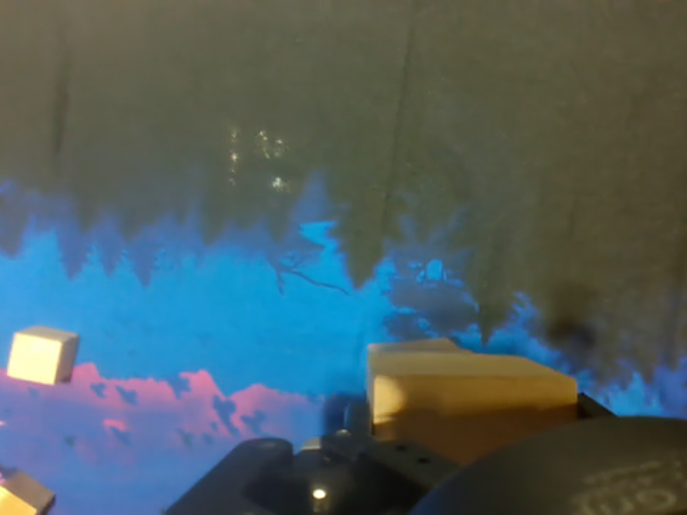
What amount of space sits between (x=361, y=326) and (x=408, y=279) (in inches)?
1.85

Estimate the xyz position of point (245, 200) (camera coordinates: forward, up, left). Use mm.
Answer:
(450, 39, 68)

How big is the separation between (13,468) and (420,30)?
0.410 meters

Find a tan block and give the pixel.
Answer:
[464, 401]

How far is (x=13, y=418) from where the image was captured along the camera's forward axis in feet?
1.465

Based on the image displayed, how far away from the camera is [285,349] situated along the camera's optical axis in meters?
0.453

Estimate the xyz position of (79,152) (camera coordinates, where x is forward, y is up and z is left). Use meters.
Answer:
(0.444, 0.071, 0.179)

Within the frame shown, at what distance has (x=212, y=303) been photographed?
0.451 m

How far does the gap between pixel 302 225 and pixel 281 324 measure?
71mm

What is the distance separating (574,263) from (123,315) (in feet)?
1.042

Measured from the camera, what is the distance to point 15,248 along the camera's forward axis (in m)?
0.444

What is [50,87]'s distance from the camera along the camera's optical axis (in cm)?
44.2

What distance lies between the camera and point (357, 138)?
451 mm

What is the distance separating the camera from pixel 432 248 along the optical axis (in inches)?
17.91

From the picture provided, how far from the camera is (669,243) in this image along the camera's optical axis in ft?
1.512
